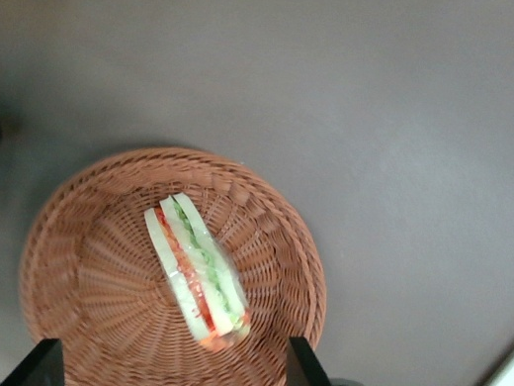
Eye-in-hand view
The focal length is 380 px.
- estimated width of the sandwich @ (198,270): 0.053 m
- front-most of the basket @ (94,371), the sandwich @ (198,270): the sandwich
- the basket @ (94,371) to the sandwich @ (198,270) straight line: 0.190 m
